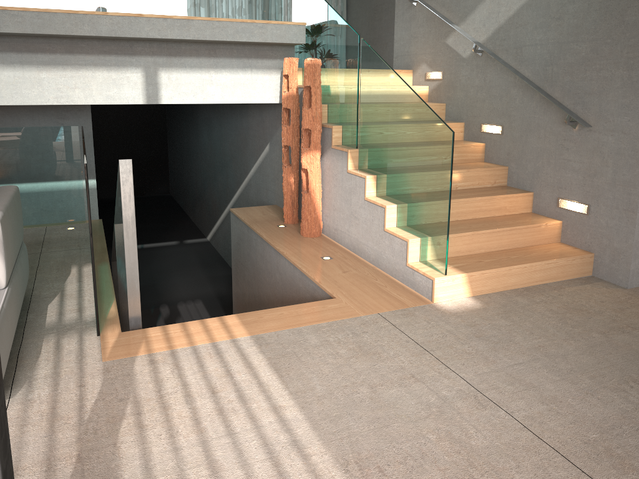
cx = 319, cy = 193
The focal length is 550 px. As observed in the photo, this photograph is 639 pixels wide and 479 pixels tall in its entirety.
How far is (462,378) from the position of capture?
8.79ft

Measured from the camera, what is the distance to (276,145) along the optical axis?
6.32 m

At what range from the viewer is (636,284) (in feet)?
12.8

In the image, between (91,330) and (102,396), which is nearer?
(102,396)

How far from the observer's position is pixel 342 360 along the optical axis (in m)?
2.84

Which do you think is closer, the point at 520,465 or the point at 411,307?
the point at 520,465

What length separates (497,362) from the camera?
9.30ft

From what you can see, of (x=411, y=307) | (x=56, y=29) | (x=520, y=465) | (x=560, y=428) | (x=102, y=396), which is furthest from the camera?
(x=56, y=29)

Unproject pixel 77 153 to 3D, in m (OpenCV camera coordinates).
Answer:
(-2.38, -0.39, 5.41)

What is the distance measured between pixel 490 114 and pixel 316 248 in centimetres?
201

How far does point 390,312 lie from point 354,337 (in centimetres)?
43

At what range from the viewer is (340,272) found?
164 inches

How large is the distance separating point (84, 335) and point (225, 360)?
88 cm

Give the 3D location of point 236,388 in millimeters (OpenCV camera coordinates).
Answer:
(-389, 912, 2578)

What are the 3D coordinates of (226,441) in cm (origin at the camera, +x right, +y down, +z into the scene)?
(-37, 99, 219)

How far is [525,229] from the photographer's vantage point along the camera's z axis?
4.23 metres

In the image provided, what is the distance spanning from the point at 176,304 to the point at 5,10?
424 cm

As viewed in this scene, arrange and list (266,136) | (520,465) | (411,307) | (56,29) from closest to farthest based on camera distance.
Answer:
(520,465) < (411,307) < (56,29) < (266,136)

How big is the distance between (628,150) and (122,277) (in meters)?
3.83

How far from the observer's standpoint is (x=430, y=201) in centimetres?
370

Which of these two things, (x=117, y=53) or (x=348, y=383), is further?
(x=117, y=53)

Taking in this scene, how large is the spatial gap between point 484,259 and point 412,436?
1955mm

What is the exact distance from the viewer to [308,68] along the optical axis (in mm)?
4839
